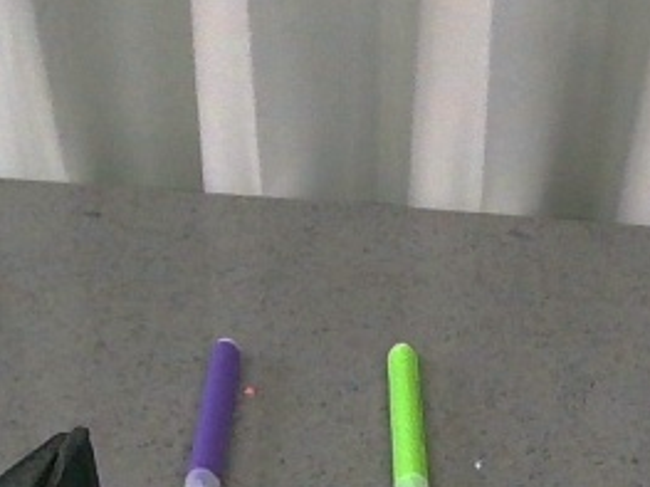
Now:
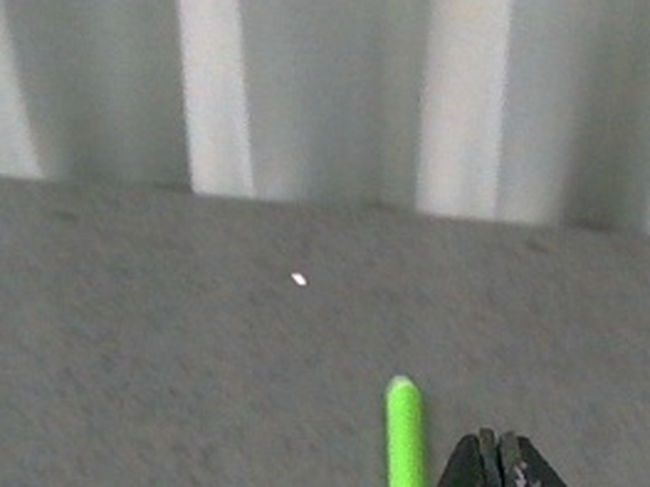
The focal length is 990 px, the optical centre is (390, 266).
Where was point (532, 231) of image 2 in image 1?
[515, 220]
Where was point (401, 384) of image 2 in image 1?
[401, 349]
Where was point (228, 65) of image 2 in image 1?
[238, 73]
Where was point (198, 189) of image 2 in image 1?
[212, 188]
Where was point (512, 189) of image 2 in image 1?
[497, 186]
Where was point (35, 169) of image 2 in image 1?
[62, 173]
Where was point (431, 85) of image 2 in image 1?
[421, 89]
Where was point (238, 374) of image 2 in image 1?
[253, 343]
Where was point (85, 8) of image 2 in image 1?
[106, 25]
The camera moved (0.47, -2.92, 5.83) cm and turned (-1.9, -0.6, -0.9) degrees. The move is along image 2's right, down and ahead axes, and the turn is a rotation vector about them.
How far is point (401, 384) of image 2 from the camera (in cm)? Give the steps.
Match in image 1: (401, 349)
Lens distortion: small
Without the rotation = (401, 349) rotated by (1.9, 0.6, 0.9) degrees = (410, 316)
Parallax in y = 316 − 384 = -68 px
Pixels from centre = 316 − 266 = 50 px
Depth = (focal length × move down − pixels from centre × move ahead) ÷ parallax = (990 × (-2.92) − 50 × 5.83) ÷ (-68) = (-2890.8 − 291.5) ÷ (-68) = -3182.3 ÷ (-68) = 46.8 cm
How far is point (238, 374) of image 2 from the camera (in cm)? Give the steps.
Match in image 1: (253, 343)
Lens distortion: small
Without the rotation = (253, 343) rotated by (1.9, 0.6, 0.9) degrees = (263, 308)
Parallax in y = 308 − 374 = -66 px
Pixels from centre = 308 − 266 = 42 px
Depth = (focal length × move down − pixels from centre × move ahead) ÷ parallax = (990 × (-2.92) − 42 × 5.83) ÷ (-66) = (-2890.8 − 244.86) ÷ (-66) = -3135.66 ÷ (-66) = 47.5 cm
